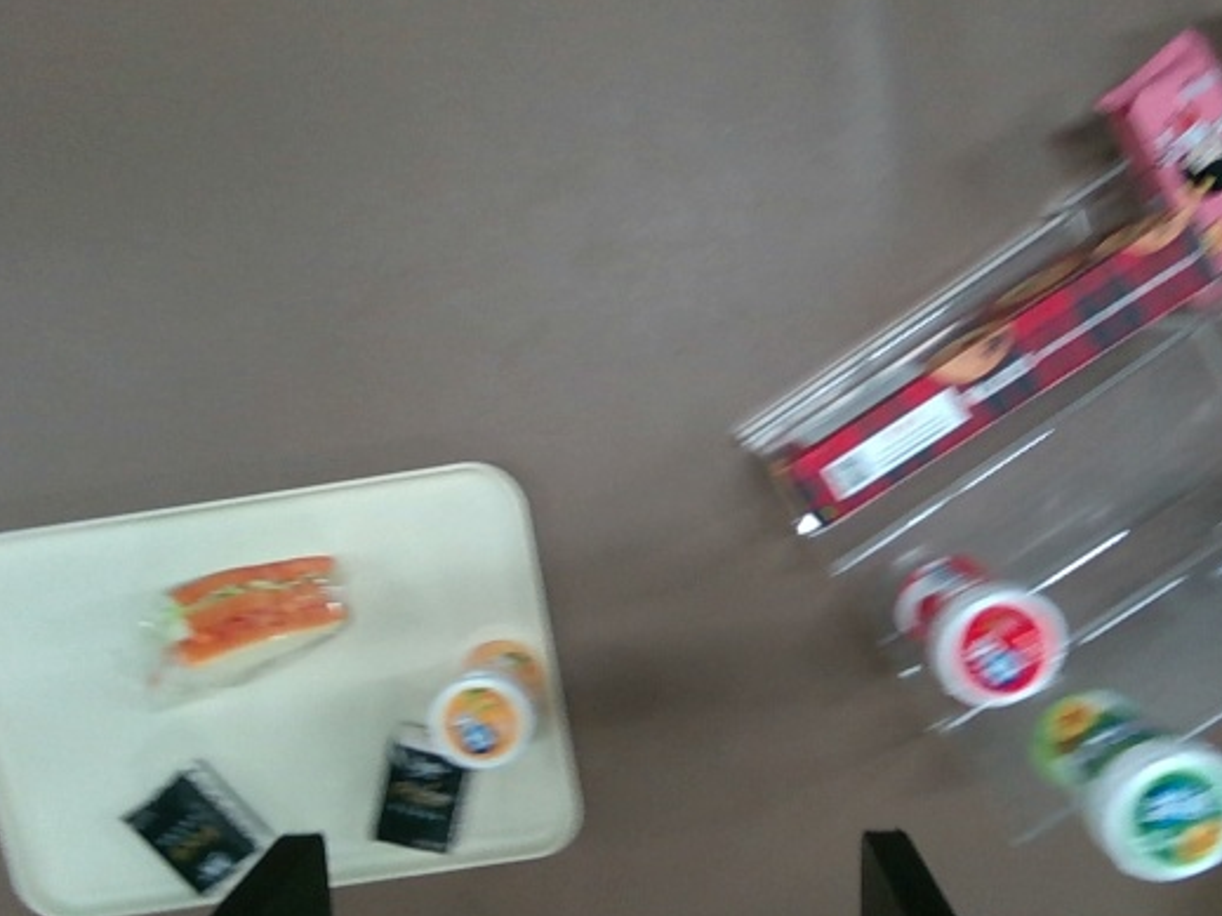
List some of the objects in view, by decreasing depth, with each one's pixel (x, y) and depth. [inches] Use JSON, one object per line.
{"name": "black packet", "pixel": [194, 822], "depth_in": 23.0}
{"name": "black packet", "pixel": [422, 792], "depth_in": 22.5}
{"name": "small orange-lidded bottle", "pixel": [483, 719], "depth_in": 20.0}
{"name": "wrapped sandwich", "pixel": [224, 627], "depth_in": 19.6}

